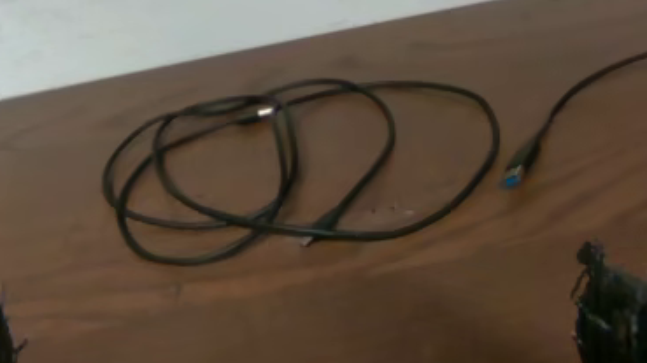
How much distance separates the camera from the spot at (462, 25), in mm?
Roughly 579 millimetres.
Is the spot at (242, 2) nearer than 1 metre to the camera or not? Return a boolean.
True
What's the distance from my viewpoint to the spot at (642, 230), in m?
About 0.331 metres.
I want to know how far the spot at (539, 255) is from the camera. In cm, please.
Approximately 32.6 centimetres.
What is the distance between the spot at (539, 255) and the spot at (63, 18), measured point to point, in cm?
The distance is about 49.7 centimetres.
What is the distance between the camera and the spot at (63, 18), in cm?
About 55.8 centimetres from the camera.
